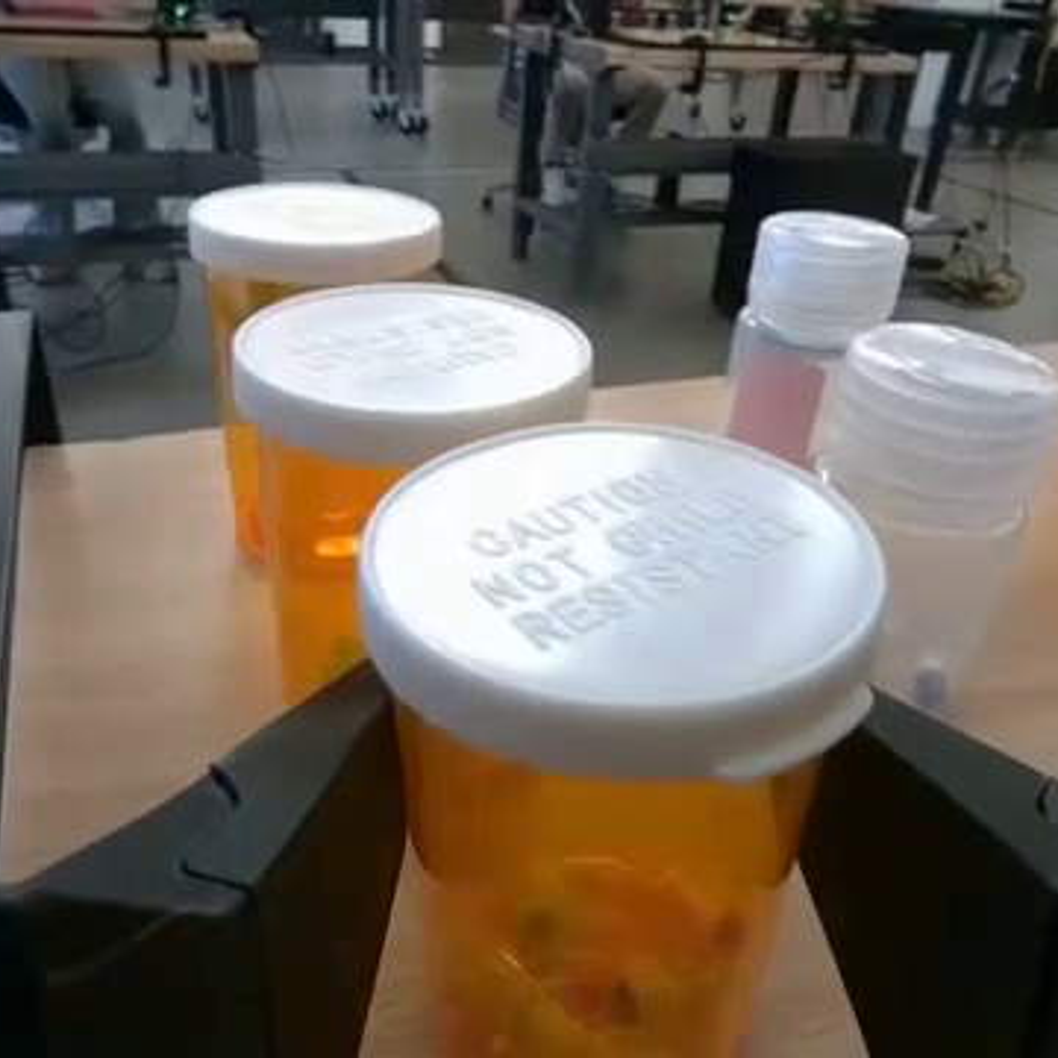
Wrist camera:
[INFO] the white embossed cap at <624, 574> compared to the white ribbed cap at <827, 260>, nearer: the white embossed cap
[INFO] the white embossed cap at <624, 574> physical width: 4.3 cm
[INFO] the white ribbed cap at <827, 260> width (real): 3.1 cm
